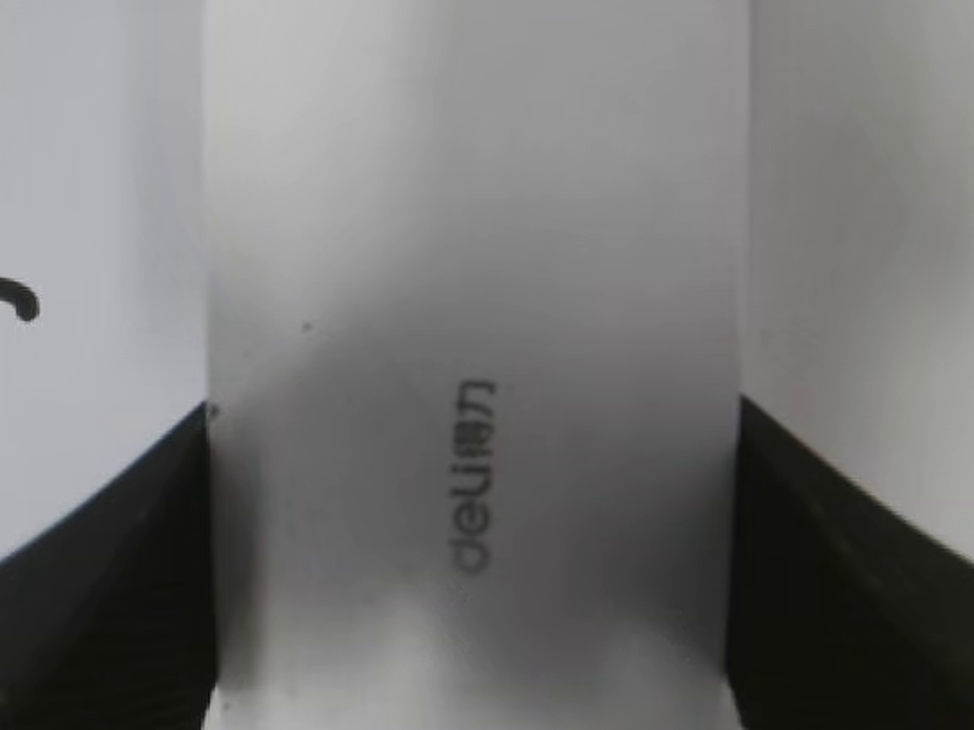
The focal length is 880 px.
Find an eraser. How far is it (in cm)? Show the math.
Position in the image: (474, 228)
Edges: (210, 307), (738, 307)
Apparent span = 738 - 210 = 528 px
Actual span: about 5.8 cm
Depth = focal length * actual span / apparent span = 880 * 5.8 / 528 = 9.7 cm
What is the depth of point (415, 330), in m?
0.10
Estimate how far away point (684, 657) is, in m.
0.10
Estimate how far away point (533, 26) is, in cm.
9.3
